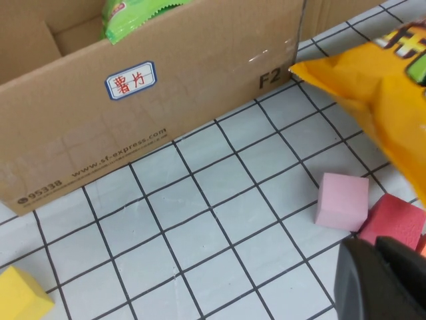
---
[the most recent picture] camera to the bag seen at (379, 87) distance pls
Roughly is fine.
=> ~13 inches
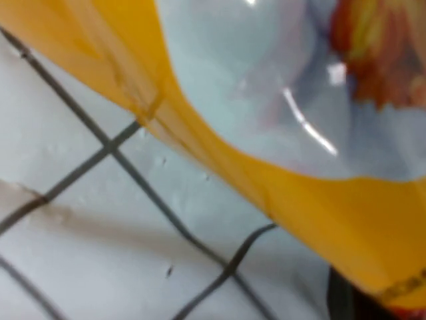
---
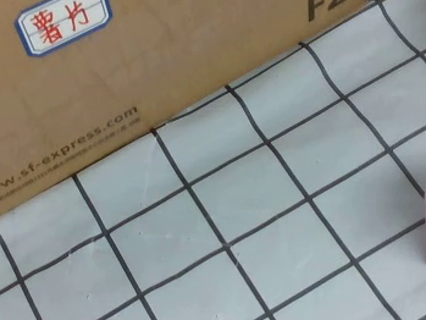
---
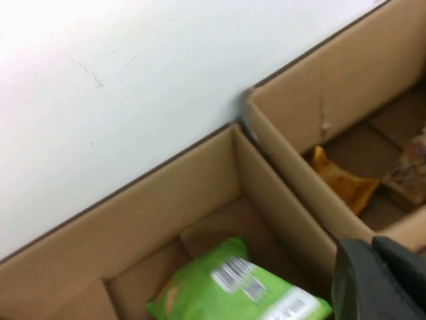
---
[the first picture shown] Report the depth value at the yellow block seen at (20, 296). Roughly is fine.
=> ~12 inches
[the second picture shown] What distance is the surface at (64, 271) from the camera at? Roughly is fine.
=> ~4 inches
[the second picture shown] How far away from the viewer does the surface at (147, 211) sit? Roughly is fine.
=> ~4 inches
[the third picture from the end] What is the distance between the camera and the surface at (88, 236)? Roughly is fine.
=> ~4 inches
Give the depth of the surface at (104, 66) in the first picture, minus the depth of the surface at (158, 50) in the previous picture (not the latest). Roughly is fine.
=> -3 inches
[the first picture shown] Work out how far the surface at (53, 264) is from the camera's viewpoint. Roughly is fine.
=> ~14 inches
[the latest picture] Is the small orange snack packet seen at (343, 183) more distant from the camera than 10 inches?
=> Yes
